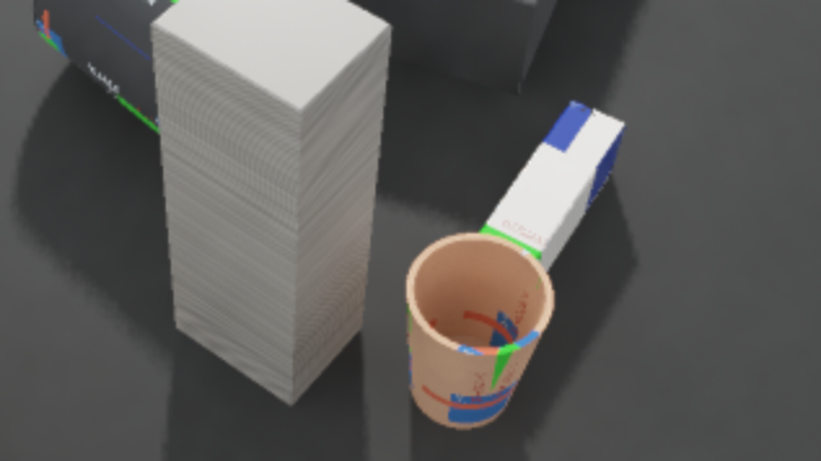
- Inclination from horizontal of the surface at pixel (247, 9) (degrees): 0
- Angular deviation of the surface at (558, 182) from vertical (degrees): 90
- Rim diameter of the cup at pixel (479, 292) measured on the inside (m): 0.04
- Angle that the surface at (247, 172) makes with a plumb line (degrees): 0
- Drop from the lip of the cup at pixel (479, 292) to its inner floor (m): 0.05
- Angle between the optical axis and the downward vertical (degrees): 37
